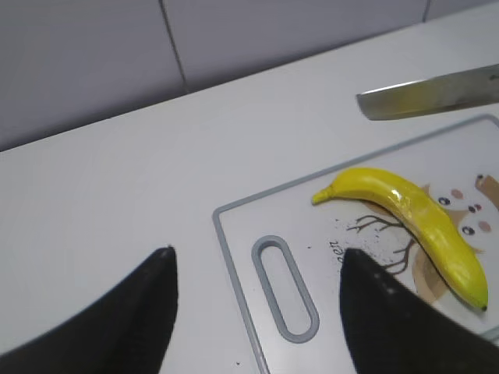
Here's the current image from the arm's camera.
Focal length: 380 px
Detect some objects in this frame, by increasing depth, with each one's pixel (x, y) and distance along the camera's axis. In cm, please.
- yellow banana: [454, 259], 35.2 cm
- white cutting board: [458, 164], 44.7 cm
- metal knife: [478, 86], 52.2 cm

